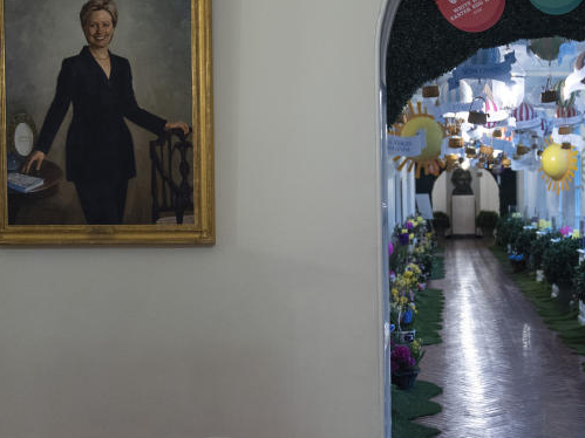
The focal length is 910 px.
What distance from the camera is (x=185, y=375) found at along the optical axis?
16.0 feet

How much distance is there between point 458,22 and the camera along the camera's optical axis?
538cm

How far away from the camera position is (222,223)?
15.8 ft

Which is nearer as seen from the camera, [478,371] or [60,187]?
[60,187]

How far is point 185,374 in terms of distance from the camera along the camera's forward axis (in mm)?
4878

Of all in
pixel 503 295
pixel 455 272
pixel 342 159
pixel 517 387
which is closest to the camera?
pixel 342 159

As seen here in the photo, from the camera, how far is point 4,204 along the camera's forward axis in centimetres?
494

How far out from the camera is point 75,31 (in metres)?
4.87

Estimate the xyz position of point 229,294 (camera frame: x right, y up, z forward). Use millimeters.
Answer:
(-323, -392, 4830)

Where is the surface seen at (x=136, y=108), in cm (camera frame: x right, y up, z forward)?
(-79, 57, 481)

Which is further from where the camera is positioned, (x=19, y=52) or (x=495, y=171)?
(x=495, y=171)

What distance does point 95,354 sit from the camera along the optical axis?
16.2ft

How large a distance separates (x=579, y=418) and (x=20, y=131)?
4954mm

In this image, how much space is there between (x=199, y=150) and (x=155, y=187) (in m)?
0.30

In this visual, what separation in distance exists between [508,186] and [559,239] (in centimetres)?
2103

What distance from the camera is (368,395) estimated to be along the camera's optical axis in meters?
4.72

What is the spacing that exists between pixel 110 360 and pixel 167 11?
184 centimetres

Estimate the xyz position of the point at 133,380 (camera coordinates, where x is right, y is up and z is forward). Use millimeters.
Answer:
(-824, -842, 4923)

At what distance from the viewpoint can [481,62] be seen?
727 cm

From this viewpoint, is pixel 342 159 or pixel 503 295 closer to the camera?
pixel 342 159

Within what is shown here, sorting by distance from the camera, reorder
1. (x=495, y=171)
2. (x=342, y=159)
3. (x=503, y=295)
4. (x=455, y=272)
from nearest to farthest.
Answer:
(x=342, y=159), (x=503, y=295), (x=455, y=272), (x=495, y=171)

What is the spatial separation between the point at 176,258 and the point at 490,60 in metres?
3.60

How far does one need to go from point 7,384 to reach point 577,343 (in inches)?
306
